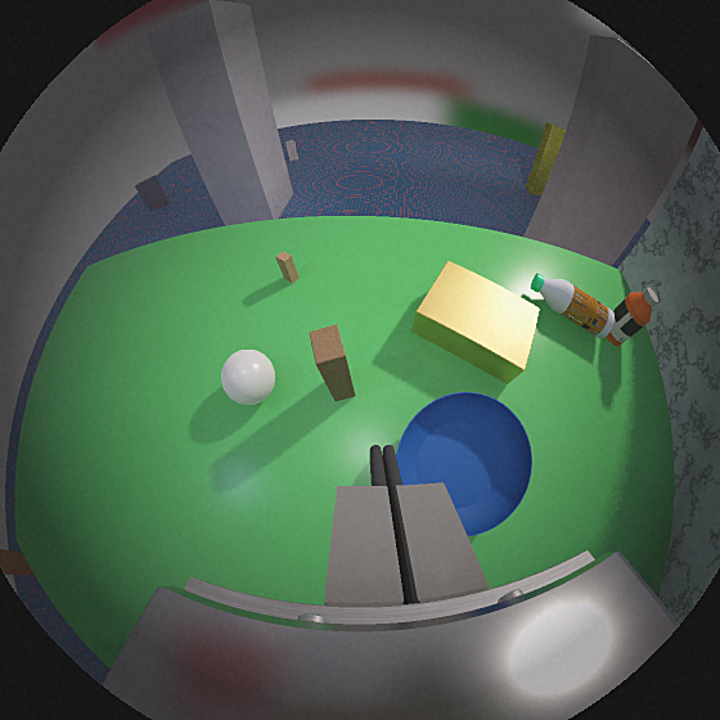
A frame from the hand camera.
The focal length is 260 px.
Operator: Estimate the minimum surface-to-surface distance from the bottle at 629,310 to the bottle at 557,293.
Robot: 0.018 m
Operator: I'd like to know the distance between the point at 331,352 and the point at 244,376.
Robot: 0.113 m
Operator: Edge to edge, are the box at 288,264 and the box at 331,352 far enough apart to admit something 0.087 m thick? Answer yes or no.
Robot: Yes
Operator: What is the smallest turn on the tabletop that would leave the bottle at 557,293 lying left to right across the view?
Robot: 29 deg
